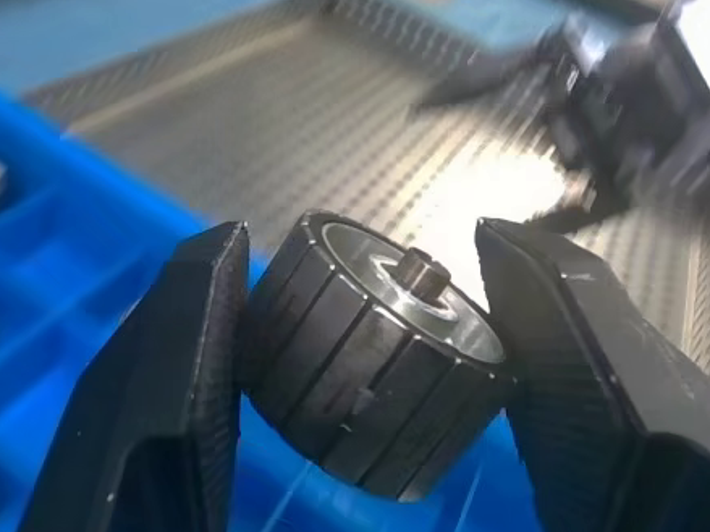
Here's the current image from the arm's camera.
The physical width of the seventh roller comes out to 36 millimeters.
